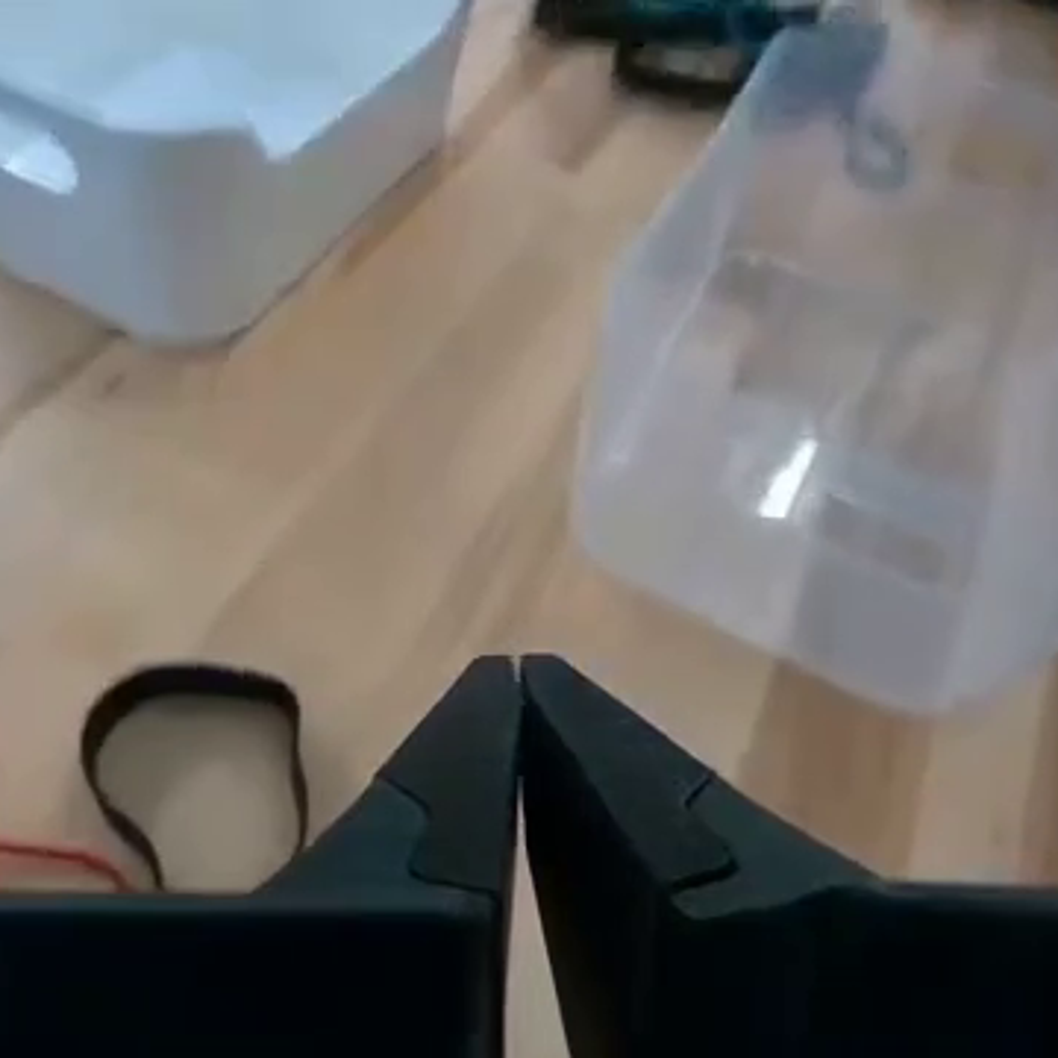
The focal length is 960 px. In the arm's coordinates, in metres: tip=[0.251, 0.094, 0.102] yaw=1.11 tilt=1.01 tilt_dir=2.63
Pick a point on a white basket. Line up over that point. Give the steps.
White basket: at (148, 142)
Spot straight below the gripper: (444, 963)
Error right in the picture ≈ -0.081 m
Error up in the picture ≈ 0.171 m
Picture right, in the arm's axes = (cos(yaw), sin(yaw)) = (cos(1.11), sin(1.11)) = (0.445, 0.896)
Picture up, in the arm's axes = (-sin(yaw), cos(yaw)) = (-0.896, 0.445)
Move = error right × picture right + error up × picture up = -0.081 × (0.445, 0.896) + 0.171 × (-0.896, 0.445) = (-0.189, 0.004) m
Target = tip + move = (0.251, 0.094) + (-0.189, 0.004) = (0.062, 0.098) m
Length of the move = √((-0.189)² + 0.004²) = 0.189 m
Lined up already (within 0.02 m)? 0.189 ≥ 0.02, so no
